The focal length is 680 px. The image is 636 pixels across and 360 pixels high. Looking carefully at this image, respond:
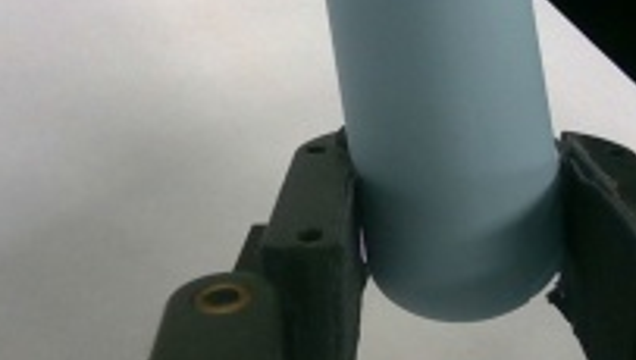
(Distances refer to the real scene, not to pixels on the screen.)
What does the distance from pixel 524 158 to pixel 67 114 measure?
0.128 meters

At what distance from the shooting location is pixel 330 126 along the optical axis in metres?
0.232

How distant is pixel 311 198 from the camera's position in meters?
0.084

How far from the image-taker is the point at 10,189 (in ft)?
0.515

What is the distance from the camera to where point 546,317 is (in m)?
0.226

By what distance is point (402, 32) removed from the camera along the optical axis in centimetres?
8.5

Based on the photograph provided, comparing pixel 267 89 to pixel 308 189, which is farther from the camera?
pixel 267 89

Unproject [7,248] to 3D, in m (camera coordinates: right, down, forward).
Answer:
(-0.062, 0.014, 0.148)

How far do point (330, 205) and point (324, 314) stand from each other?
14 mm

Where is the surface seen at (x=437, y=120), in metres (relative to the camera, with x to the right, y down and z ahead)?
(0.015, -0.008, 0.085)

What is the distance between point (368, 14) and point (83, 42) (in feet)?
0.432

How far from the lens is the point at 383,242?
92mm

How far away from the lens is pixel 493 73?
0.084 meters

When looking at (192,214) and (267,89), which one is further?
(267,89)

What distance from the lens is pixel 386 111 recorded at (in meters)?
0.088

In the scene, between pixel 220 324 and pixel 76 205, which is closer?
pixel 220 324

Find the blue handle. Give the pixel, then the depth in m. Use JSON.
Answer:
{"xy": [430, 32], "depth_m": 0.084}

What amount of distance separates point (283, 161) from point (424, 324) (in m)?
0.063
